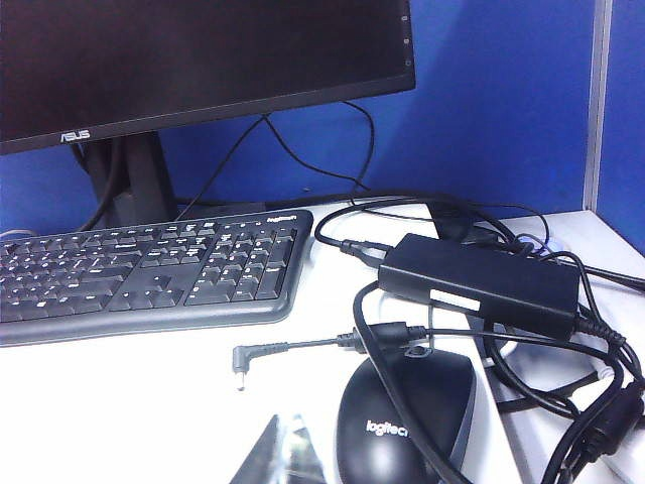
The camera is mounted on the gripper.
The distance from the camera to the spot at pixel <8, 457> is 0.266 meters.
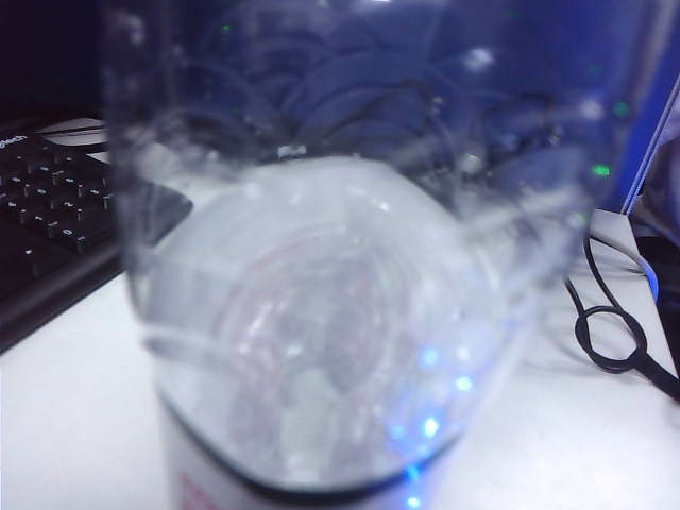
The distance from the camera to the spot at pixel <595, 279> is 0.293 meters.
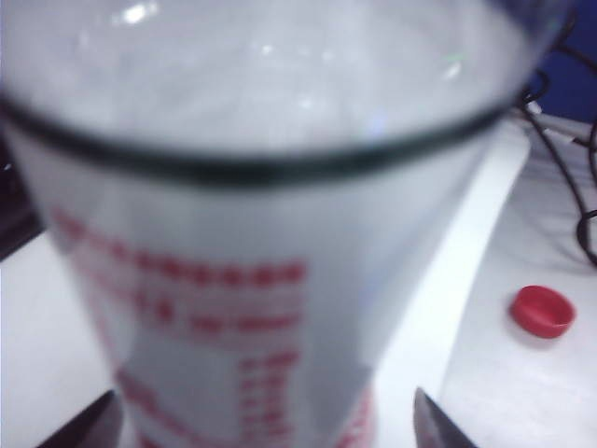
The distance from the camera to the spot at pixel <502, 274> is 0.208 meters.
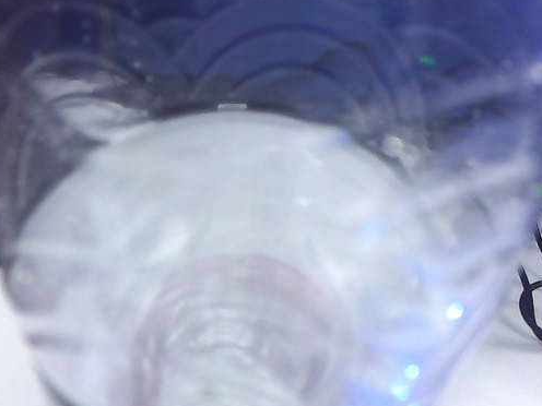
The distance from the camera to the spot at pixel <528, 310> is 0.242 meters.
